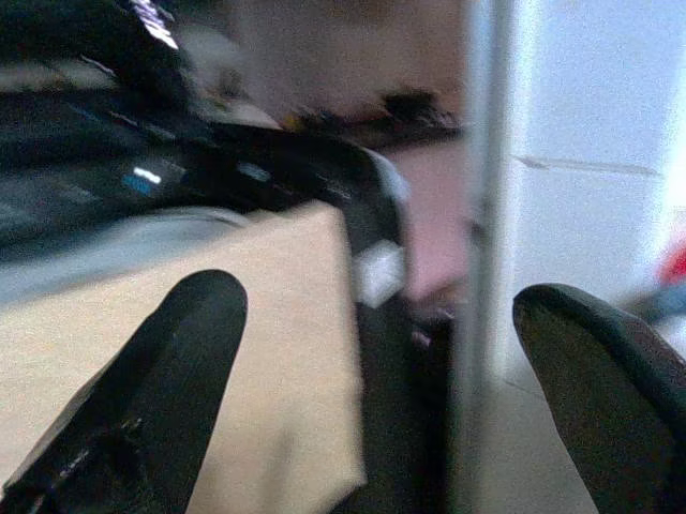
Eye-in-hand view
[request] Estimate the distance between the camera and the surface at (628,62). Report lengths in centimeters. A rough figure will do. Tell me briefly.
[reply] Its depth is about 35 centimeters.
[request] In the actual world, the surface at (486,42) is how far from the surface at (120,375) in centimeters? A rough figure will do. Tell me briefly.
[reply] Somewhere around 46 centimeters.
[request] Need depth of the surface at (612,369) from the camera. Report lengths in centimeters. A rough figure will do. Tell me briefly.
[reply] The camera is 7 centimeters from the surface at (612,369).
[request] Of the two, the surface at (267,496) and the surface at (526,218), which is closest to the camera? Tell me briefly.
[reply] Looks like the surface at (267,496).
